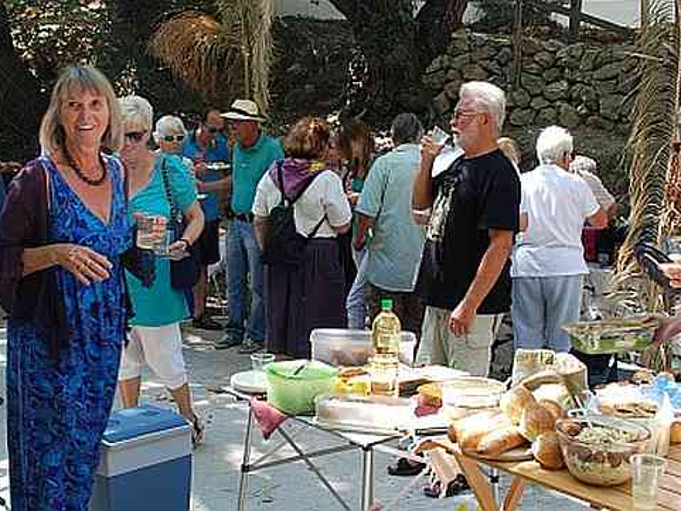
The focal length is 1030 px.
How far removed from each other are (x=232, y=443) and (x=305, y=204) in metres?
1.24

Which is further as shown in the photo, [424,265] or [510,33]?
[510,33]

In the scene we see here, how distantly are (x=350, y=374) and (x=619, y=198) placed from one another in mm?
7000

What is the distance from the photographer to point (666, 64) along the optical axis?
545 cm

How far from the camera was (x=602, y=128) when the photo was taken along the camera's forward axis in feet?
36.0

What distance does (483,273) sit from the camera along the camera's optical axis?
3.61m

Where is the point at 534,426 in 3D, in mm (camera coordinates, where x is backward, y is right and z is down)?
(-2383, 451, 398)

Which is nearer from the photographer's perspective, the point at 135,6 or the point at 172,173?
the point at 172,173

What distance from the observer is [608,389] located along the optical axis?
8.73 ft

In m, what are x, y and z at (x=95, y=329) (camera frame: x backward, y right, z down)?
(-3.07, -0.72, 0.22)

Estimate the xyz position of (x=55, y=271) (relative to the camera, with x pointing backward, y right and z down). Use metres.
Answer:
(-2.99, -0.81, 0.04)

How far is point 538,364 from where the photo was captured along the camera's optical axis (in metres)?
2.72

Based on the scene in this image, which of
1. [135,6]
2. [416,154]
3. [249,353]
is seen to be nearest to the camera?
[416,154]

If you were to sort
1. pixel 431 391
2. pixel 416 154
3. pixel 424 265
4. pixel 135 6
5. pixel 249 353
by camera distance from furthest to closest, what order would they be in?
pixel 135 6 → pixel 249 353 → pixel 416 154 → pixel 424 265 → pixel 431 391

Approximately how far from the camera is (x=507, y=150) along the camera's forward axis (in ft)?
16.5

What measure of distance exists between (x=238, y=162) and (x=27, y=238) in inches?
131

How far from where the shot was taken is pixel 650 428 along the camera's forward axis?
2.33 metres

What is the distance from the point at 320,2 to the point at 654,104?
971 cm

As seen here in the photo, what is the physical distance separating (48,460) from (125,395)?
1166 mm

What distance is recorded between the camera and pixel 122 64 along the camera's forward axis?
11604 millimetres

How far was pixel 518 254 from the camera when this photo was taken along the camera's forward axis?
5.10 m

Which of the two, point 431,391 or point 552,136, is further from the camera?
point 552,136

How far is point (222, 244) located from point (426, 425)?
4.98 meters
